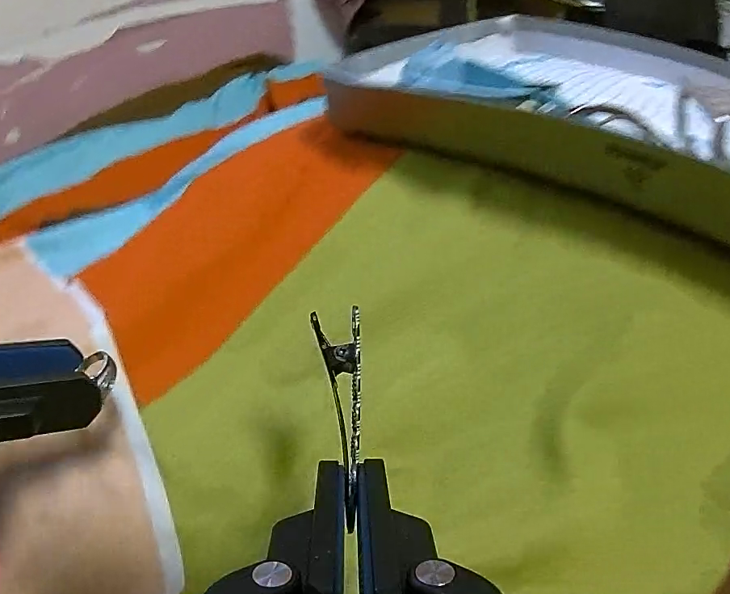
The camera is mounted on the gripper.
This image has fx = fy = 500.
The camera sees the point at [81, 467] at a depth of 16.9 centimeters.
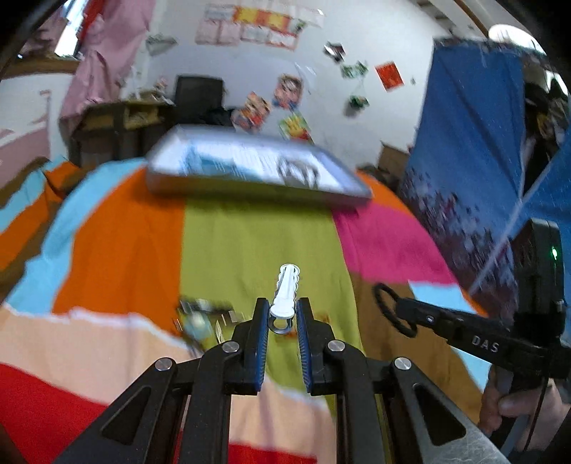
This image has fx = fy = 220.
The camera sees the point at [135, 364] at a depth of 13.0 centimeters.
